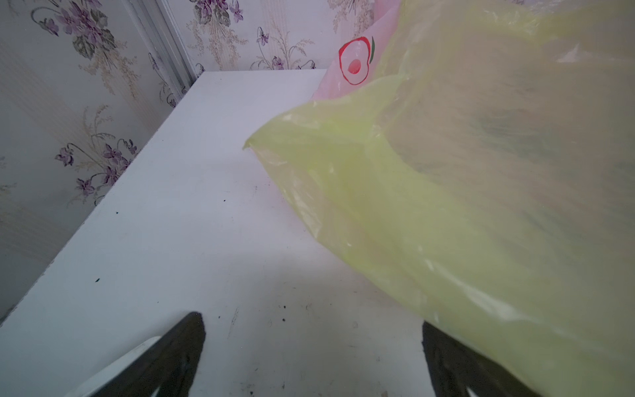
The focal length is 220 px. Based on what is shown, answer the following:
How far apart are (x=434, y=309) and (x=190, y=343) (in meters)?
0.148

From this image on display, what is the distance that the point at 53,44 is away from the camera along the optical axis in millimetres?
254

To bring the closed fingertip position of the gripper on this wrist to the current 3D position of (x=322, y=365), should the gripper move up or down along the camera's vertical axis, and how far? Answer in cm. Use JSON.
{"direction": "down", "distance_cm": 5.2}

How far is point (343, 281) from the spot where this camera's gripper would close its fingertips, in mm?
79

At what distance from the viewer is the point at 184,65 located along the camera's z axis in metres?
0.405

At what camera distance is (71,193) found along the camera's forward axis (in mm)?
276

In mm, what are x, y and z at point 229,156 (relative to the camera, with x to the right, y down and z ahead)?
(-103, -45, 271)

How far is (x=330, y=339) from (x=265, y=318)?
1.91 inches

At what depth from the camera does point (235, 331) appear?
0.159 meters

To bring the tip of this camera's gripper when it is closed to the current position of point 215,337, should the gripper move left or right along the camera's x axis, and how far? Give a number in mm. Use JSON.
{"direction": "left", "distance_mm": 70}

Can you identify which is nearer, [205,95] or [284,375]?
[284,375]

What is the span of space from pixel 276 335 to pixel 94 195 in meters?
0.322

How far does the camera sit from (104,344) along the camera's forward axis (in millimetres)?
161

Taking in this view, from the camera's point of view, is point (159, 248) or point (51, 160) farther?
point (51, 160)

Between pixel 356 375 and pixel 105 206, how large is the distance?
0.945 feet

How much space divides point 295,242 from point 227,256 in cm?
6.0

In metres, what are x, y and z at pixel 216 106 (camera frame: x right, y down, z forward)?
(-0.149, -0.128, 0.341)

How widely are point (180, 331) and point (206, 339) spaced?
0.313 ft

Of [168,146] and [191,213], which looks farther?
[168,146]

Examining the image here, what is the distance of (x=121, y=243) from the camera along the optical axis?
0.211 meters

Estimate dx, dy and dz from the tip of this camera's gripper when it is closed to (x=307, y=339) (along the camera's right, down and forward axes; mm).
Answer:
(-5, 41, 57)

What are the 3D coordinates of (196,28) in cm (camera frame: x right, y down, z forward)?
(-19.2, -25.6, 36.4)

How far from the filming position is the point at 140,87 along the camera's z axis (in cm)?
36.3

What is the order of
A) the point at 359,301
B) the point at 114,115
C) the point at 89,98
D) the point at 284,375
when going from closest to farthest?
the point at 284,375 < the point at 359,301 < the point at 89,98 < the point at 114,115

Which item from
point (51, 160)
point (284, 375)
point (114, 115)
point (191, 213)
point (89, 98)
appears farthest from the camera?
point (114, 115)

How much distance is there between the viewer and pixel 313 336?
153 mm

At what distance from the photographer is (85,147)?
29.0 cm
